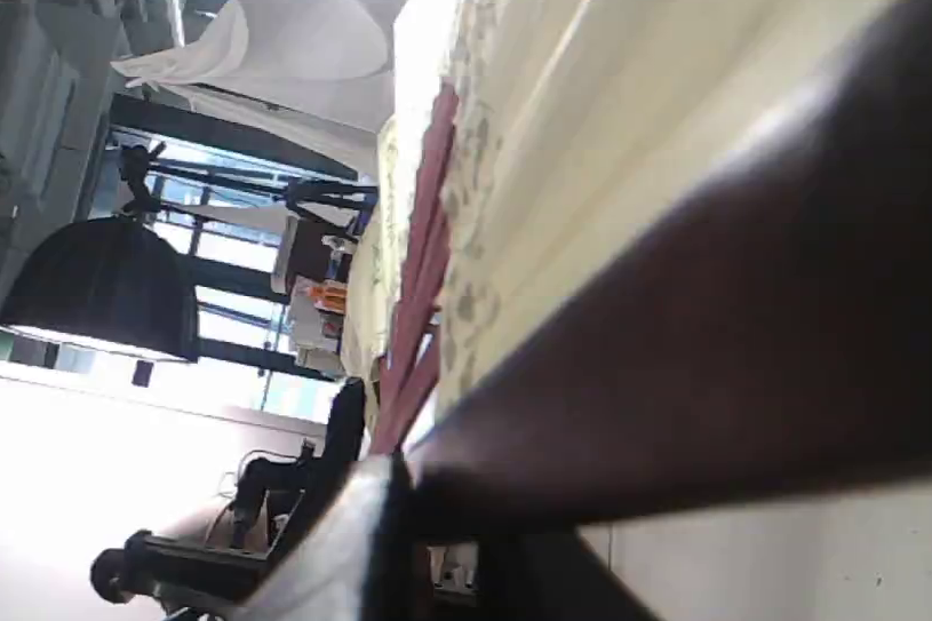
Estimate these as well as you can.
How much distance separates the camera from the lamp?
Around 3.62 metres.
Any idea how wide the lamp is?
I'd estimate 0.60 metres.
